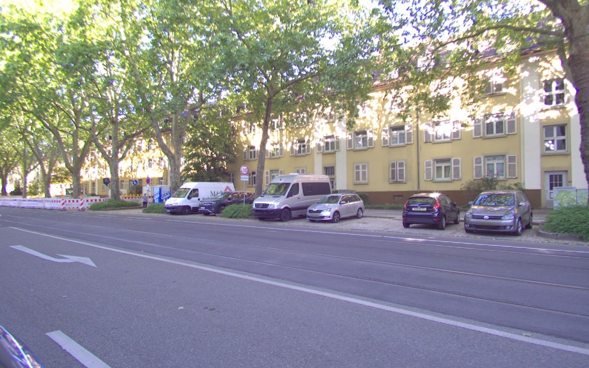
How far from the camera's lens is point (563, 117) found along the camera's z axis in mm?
21446

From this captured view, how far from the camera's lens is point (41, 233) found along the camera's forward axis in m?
13.1

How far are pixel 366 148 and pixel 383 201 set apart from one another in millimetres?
4831

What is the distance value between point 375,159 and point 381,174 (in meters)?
1.40

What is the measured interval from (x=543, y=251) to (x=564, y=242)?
11.6ft

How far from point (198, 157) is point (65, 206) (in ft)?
47.0

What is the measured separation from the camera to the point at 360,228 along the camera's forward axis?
49.8 ft

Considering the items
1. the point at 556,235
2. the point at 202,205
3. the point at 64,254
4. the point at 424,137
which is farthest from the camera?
the point at 424,137

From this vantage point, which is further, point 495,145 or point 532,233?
point 495,145

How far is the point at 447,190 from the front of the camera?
2567cm

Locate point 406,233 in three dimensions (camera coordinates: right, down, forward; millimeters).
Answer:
(4340, 1876, 13117)

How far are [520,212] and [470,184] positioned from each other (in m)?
13.8

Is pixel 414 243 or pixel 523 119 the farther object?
pixel 523 119

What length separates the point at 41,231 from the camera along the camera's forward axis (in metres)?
13.8

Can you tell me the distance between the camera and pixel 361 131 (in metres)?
30.1

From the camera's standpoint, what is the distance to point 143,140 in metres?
52.5

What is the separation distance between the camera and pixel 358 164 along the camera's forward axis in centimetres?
3026

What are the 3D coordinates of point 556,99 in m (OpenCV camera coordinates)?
(16.77, -5.24, 21.89)

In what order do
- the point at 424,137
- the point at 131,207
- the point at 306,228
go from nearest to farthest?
the point at 306,228, the point at 424,137, the point at 131,207

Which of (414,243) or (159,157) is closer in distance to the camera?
(414,243)

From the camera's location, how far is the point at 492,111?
78.7 feet

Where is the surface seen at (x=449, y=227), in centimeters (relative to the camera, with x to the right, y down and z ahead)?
(684, 186, 1505)

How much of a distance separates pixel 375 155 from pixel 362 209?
11.1 metres
